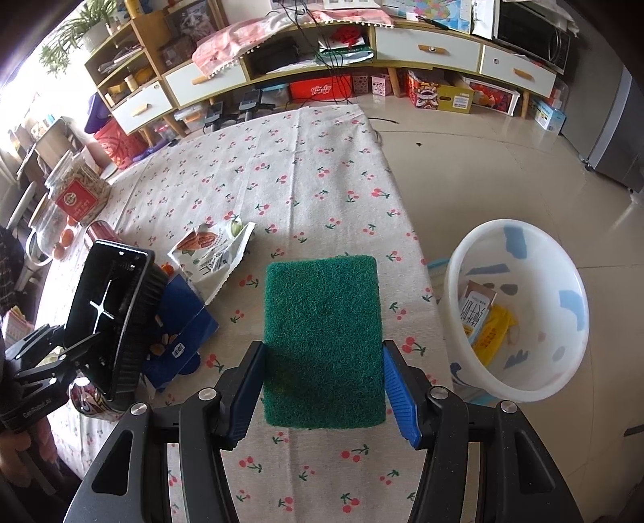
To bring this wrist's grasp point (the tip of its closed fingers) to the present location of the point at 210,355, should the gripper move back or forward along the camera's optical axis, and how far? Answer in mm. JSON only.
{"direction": "forward", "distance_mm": 53}

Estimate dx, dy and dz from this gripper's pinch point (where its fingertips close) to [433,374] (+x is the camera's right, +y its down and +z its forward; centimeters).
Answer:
(7.8, 2.9, 2.9)

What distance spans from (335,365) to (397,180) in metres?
0.655

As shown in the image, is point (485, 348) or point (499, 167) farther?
point (499, 167)

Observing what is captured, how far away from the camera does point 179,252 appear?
0.216 meters

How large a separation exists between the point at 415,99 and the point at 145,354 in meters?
1.190

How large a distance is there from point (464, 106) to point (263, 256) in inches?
45.09

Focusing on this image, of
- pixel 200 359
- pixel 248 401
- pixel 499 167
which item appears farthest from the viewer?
pixel 499 167

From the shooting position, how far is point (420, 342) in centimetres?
17.0

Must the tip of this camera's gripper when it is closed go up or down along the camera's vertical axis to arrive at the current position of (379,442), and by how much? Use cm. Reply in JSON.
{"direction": "down", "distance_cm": 7.3}

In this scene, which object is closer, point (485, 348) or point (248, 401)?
point (248, 401)

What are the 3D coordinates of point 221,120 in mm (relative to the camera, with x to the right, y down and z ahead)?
(-446, -716, 851)

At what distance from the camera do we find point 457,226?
1.824ft

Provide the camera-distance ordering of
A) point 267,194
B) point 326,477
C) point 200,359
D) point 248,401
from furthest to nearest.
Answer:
1. point 267,194
2. point 200,359
3. point 326,477
4. point 248,401

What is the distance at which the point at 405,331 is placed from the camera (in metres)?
0.175

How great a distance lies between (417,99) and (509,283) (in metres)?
0.925

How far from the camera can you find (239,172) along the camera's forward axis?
0.888ft

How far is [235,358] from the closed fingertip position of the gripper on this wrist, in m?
0.089

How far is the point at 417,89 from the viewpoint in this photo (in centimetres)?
73.5

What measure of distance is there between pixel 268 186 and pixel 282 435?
0.782ft

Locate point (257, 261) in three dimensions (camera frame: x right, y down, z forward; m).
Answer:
(-0.058, -0.019, 0.213)

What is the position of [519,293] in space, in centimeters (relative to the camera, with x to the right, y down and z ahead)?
(28.1, 1.4, 27.4)

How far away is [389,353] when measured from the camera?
102 millimetres

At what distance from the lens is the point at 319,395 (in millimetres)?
106

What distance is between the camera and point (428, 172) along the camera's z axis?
0.642 meters

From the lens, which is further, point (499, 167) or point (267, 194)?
point (499, 167)

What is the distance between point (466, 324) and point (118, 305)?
15.35 inches
